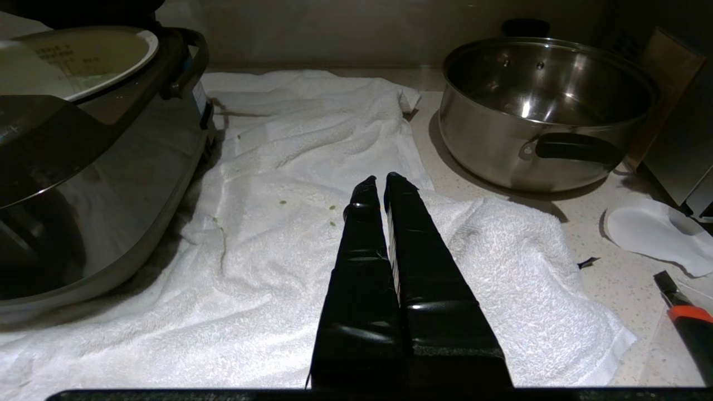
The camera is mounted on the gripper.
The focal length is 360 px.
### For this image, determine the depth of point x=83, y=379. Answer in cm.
31.1 centimeters

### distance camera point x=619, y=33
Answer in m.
0.532 meters

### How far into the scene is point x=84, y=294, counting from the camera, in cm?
32.1 centimeters

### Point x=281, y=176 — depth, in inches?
18.9 inches

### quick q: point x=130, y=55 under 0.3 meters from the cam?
No

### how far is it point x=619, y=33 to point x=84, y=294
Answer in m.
0.746 meters

